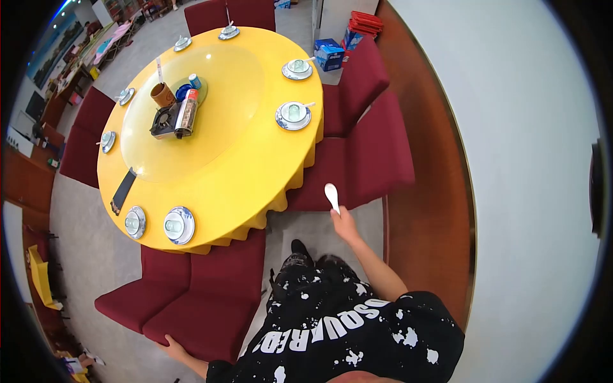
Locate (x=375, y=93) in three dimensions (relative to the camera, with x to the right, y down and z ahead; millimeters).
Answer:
(337, -454, 816)

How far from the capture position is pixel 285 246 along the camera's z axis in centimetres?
145.7

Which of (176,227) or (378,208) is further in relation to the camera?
(378,208)

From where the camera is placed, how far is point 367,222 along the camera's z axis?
5.259 ft

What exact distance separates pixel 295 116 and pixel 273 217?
2.840 ft

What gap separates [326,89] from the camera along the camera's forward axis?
51.09 inches

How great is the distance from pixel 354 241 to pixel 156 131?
3.199 feet

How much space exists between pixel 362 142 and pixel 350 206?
377 millimetres

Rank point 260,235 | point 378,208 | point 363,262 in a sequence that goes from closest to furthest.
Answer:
point 363,262, point 260,235, point 378,208

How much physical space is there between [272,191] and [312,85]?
1.906 ft

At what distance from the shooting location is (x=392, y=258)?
1303mm

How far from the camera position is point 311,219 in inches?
58.84

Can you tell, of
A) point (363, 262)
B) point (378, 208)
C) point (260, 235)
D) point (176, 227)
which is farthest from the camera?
point (378, 208)

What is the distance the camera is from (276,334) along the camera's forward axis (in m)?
0.263

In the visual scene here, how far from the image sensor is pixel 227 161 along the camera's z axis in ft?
2.670

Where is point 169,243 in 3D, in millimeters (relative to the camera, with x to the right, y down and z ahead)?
(-588, 237, 685)

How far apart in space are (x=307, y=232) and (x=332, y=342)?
1278 mm

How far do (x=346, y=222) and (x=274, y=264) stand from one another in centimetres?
104.0

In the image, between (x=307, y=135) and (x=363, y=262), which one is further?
(x=307, y=135)

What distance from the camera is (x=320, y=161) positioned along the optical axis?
3.649 ft

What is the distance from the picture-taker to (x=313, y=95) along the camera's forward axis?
2.898 feet

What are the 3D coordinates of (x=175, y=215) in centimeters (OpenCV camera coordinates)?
(-54.4, 10.9, 69.4)
